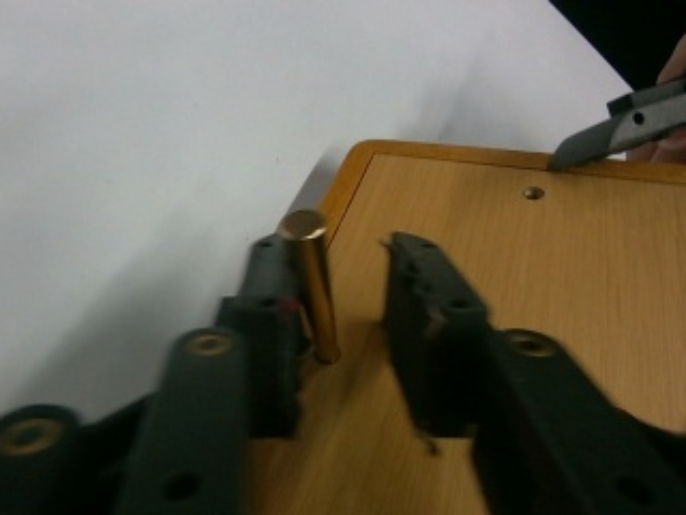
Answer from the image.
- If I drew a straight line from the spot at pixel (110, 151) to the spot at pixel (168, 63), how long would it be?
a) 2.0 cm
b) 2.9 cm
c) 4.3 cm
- c)
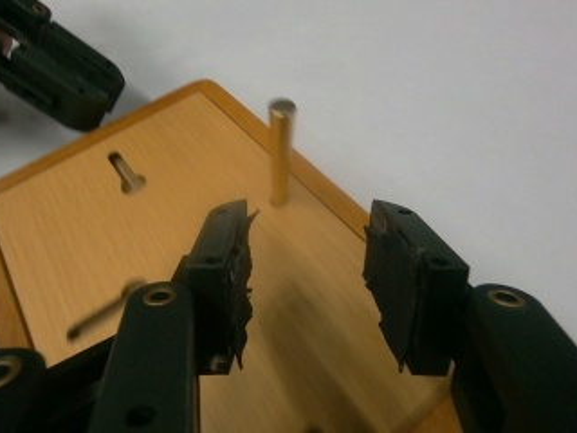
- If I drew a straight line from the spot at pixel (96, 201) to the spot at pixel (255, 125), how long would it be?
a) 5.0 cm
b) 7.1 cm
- b)
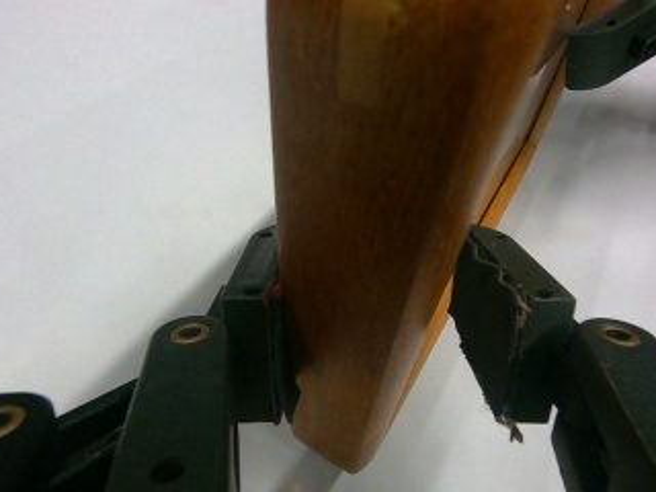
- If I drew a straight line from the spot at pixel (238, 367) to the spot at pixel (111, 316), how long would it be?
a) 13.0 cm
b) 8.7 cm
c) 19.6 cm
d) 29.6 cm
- b)
